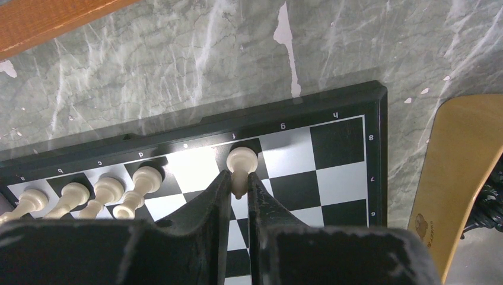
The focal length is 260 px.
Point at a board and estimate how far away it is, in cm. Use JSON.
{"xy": [315, 136], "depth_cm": 15.8}
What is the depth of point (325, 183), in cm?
17.4
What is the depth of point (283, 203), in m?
0.184
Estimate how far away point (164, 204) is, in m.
0.189
